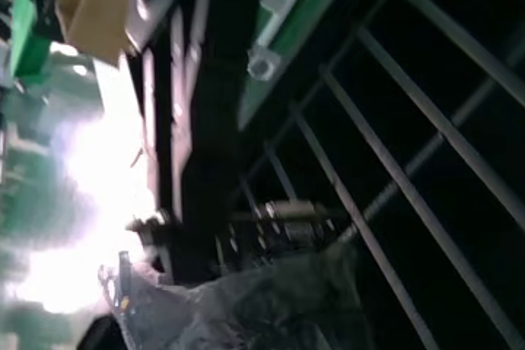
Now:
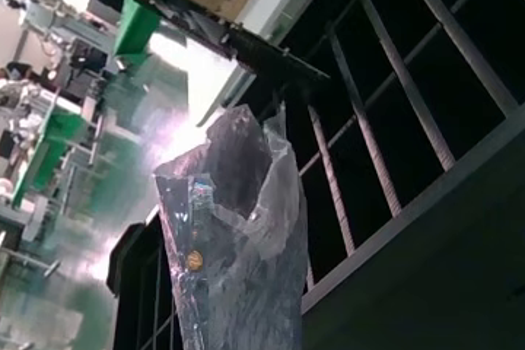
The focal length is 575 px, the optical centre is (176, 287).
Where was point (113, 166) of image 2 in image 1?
[23, 183]
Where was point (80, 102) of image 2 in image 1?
out of view
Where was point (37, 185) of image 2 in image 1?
out of view
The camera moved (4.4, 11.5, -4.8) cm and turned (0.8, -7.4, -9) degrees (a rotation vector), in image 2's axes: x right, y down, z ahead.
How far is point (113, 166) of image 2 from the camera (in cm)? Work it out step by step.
Same point in image 1: (23, 183)
Lens distortion: small
With the camera's turn undone = (23, 183) rotated by (-0.8, 7.4, 9) degrees = (117, 177)
Shift in y = 177 - 166 = 11 px
Pixels from centre = 177 - 287 = -110 px
Depth = (focal length × move down - pixels from centre × move ahead) / shift = (575 × 11.5 - (-110) × (-4.8)) / 11 = (6612.5 - 528) / 11 = 6084.5 / 11 = 553.1 cm
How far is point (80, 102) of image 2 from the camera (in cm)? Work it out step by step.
Same point in image 1: out of view, so can't triangulate
Estimated depth ≈ 677.1 cm
